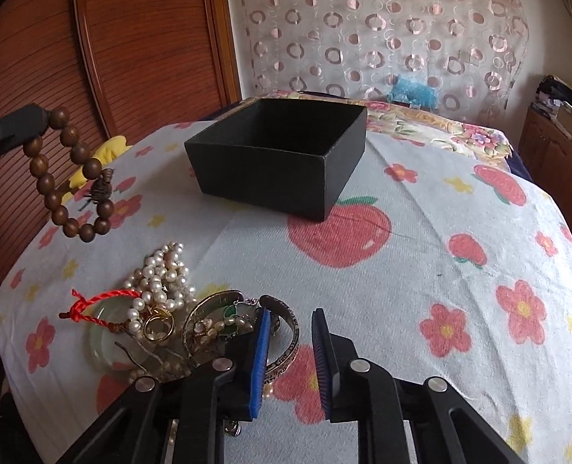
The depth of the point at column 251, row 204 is 214 mm.
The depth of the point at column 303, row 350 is 125 mm.
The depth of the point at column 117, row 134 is 754 mm.
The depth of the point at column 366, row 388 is 61 mm.
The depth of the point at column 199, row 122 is 416 mm.
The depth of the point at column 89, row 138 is 673 mm.
